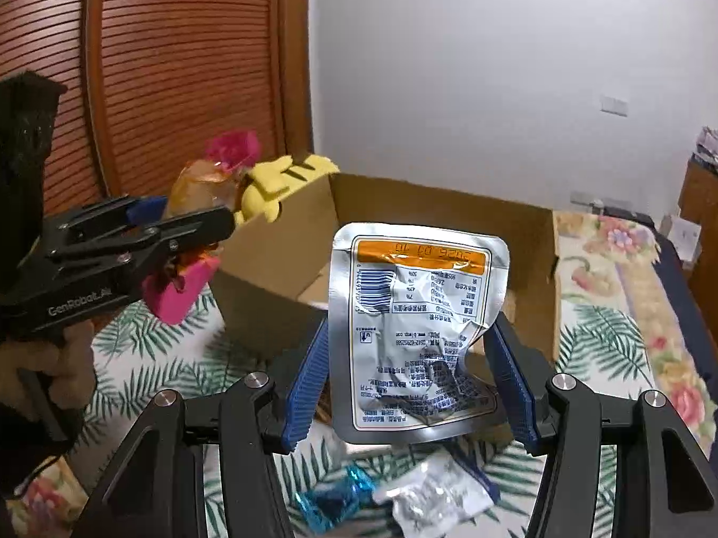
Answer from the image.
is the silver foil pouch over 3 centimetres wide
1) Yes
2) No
1)

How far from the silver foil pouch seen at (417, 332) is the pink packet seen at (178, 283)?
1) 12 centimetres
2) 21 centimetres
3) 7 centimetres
1)

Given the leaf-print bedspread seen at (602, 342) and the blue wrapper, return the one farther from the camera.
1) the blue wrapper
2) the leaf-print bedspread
2)

